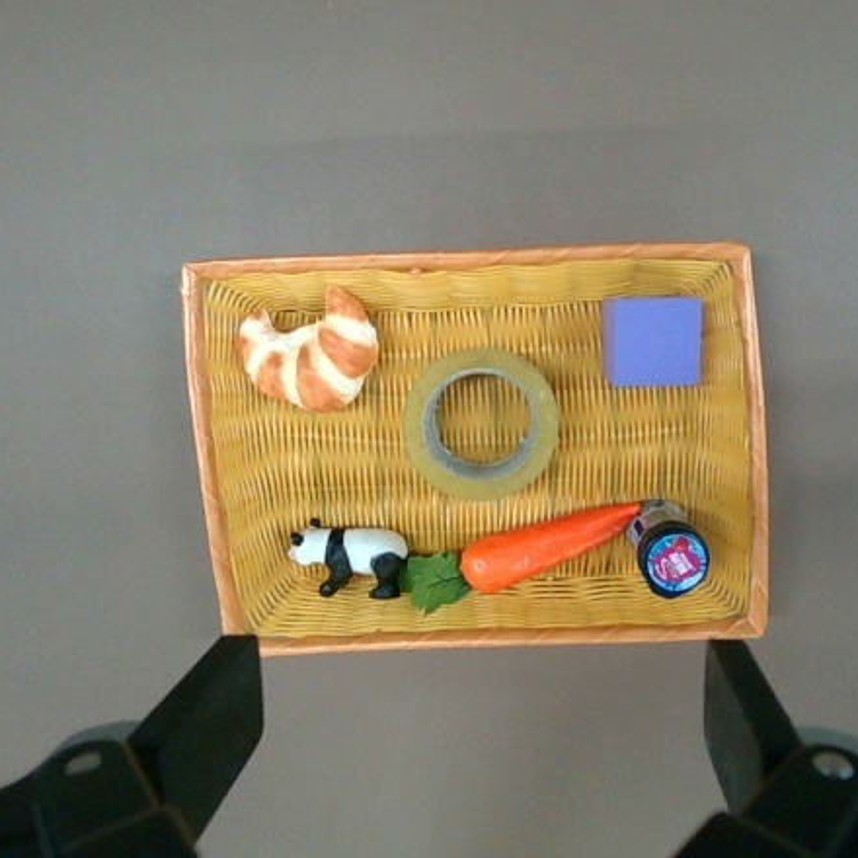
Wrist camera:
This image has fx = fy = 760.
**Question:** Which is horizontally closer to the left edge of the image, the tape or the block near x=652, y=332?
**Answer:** The tape.

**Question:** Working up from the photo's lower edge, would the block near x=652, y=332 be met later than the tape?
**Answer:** Yes.

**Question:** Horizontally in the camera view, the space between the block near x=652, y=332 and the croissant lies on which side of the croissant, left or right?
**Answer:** Right.

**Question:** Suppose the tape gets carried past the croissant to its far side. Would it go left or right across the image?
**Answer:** Left.

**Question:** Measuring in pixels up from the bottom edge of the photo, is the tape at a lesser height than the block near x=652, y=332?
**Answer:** Yes.

